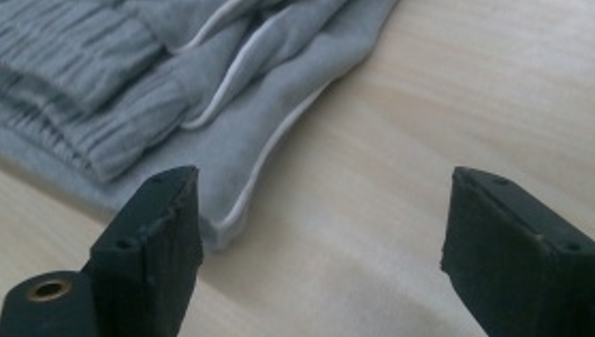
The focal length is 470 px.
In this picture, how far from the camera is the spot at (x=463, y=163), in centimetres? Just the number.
16.3
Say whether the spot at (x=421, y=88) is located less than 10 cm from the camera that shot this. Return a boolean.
False
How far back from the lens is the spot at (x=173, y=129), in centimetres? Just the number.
17.0
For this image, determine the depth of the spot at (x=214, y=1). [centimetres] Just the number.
17.8
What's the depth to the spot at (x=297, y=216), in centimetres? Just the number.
16.1
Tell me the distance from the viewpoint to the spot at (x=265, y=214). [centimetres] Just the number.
16.3
